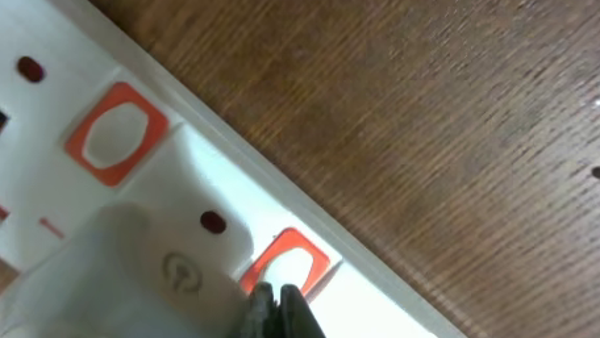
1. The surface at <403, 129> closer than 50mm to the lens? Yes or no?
no
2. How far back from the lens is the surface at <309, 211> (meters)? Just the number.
0.121
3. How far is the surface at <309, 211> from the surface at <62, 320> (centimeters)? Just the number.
6.5
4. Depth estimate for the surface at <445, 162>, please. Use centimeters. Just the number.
12.8
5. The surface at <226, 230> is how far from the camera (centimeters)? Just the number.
11.0
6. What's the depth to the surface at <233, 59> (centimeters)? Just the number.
11.9
